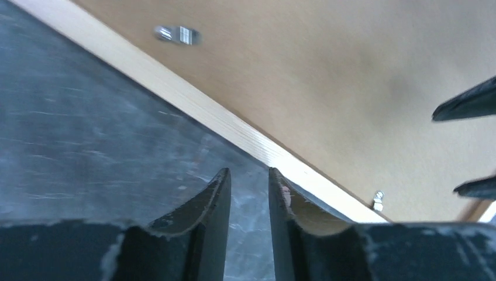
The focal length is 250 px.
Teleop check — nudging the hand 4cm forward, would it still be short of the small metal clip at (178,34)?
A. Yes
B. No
A.
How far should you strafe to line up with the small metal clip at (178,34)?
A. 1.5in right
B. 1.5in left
B.
